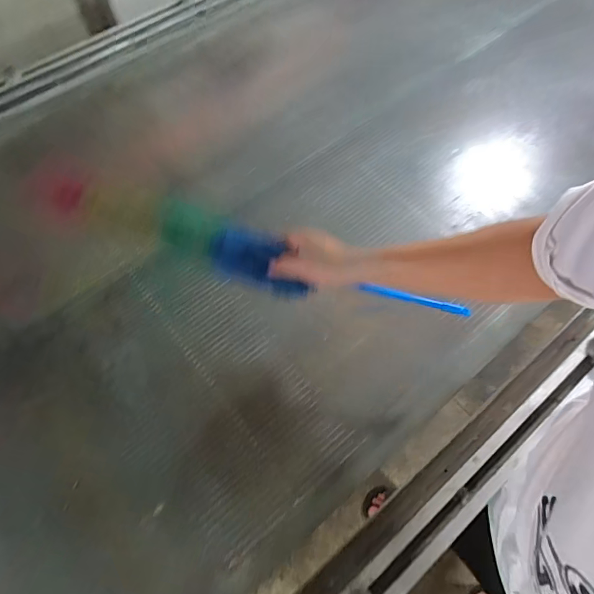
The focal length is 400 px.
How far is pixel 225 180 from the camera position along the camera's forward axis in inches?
30.72

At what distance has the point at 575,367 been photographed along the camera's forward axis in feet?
2.009

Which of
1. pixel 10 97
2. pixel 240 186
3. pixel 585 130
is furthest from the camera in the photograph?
pixel 10 97

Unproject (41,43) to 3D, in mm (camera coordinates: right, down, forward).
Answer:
(-1108, -1103, 1721)

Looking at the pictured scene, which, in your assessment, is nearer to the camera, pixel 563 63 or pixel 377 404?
pixel 377 404

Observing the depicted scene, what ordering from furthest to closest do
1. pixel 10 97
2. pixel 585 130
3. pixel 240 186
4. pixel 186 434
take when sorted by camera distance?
1. pixel 10 97
2. pixel 585 130
3. pixel 240 186
4. pixel 186 434

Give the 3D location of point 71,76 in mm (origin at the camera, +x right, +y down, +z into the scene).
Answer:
(-574, -561, 1006)

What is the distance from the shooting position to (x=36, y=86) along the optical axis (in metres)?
0.985

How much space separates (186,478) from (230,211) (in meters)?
0.487

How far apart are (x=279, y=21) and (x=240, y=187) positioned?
70.8cm

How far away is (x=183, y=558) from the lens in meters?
0.541

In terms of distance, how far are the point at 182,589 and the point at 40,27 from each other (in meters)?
2.118

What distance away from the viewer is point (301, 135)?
1.077 meters

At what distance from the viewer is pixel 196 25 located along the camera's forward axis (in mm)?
1019

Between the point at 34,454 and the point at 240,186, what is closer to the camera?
the point at 34,454

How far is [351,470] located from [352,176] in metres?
0.577

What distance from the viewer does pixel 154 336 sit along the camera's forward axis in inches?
26.96

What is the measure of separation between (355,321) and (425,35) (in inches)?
32.54

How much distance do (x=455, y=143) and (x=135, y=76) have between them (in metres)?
0.816

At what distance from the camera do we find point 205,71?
3.373ft

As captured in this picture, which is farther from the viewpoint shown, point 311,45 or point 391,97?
point 311,45

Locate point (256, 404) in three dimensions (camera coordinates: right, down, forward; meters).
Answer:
(-0.064, 0.172, 0.635)

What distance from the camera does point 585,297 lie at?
37.7 cm
